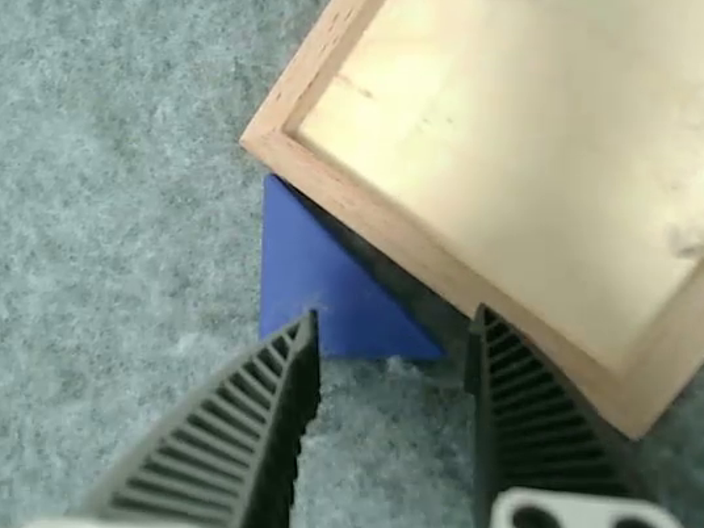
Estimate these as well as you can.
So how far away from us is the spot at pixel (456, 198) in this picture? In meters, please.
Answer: 0.141
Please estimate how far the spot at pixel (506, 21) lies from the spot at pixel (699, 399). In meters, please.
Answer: 0.095
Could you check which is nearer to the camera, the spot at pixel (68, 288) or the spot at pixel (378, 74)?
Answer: spot at pixel (378, 74)
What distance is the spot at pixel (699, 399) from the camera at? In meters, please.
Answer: 0.127
